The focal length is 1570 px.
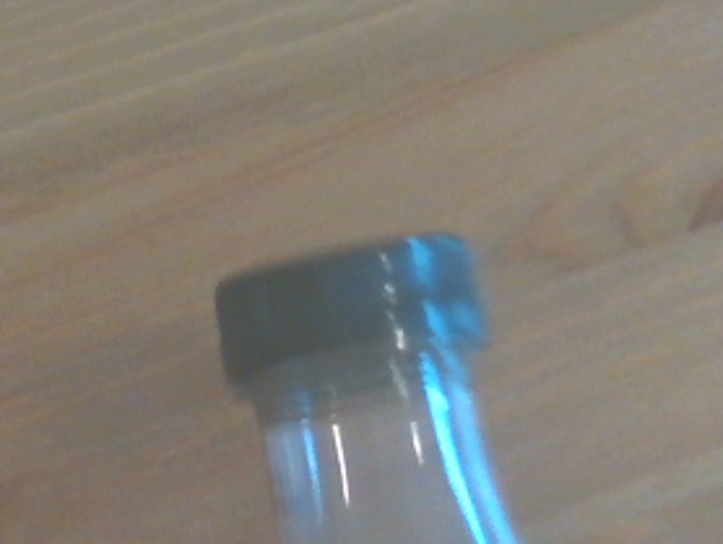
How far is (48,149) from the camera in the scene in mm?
309

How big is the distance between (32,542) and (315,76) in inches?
4.18

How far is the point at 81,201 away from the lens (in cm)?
30.7

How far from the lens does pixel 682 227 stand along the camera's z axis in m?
0.311

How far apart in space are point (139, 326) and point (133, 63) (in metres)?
0.054

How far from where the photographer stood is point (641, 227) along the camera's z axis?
0.311 meters

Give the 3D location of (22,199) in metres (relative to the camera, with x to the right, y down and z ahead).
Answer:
(-0.066, -0.014, 0.306)

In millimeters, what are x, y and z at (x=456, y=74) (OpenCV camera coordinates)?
(19, -40, 317)

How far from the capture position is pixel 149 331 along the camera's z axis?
0.988 feet

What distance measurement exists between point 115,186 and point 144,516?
0.213 ft

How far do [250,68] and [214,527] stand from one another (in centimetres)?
9.2

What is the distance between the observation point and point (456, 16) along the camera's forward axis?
0.320 m

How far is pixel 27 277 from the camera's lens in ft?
0.993

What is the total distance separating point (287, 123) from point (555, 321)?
0.066 m

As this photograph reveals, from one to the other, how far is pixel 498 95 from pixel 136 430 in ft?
0.322

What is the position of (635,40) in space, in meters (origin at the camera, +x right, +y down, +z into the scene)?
(0.056, -0.047, 0.321)

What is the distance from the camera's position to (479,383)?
0.302 metres

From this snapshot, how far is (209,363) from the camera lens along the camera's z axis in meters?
0.301
